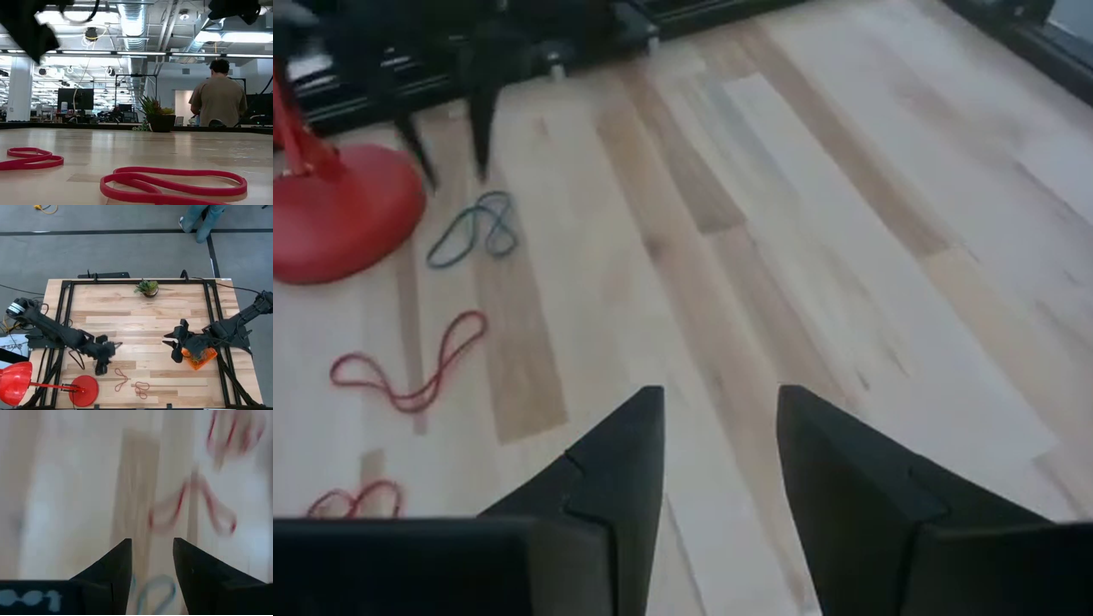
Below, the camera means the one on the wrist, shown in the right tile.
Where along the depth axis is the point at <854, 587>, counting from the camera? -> 7.4 cm
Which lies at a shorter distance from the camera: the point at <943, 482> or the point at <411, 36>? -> The point at <943, 482>
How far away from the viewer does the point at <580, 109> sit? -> 54.4 cm
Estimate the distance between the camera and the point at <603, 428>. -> 8.5 cm
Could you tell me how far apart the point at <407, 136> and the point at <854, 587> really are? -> 32.3 cm
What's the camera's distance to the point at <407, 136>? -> 30.8 cm
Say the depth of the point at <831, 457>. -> 8.1 cm
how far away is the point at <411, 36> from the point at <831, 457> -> 31.2 cm
